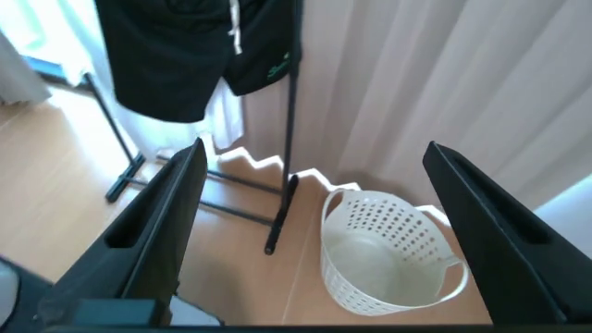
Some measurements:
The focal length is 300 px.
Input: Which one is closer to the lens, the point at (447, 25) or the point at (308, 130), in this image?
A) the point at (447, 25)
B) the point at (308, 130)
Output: A) the point at (447, 25)
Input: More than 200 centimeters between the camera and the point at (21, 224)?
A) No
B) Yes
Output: A) No
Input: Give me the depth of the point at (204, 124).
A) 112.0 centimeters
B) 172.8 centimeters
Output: A) 112.0 centimeters
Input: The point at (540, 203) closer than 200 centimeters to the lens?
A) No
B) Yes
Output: B) Yes
